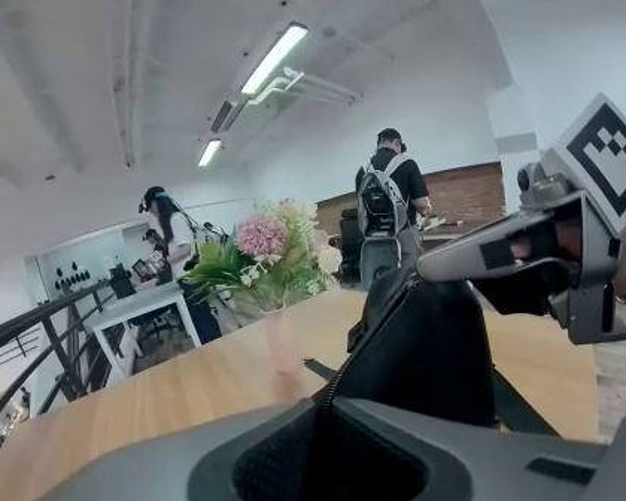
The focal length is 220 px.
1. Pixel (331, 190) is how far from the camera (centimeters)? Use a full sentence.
Seen from the camera, pixel (331, 190) lies at a depth of 394.2 centimeters.
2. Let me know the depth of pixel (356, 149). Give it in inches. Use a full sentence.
The estimated depth of pixel (356, 149) from the camera is 132.7 inches.
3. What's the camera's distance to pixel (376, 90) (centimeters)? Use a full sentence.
The distance between the lens and pixel (376, 90) is 285.1 centimeters.
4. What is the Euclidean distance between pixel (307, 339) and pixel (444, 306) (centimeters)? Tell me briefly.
Straight-line distance, pixel (307, 339) to pixel (444, 306): 38.8 centimeters.
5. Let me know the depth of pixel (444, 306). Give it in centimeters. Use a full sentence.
Seen from the camera, pixel (444, 306) lies at a depth of 17.9 centimeters.
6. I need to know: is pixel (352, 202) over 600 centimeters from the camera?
no
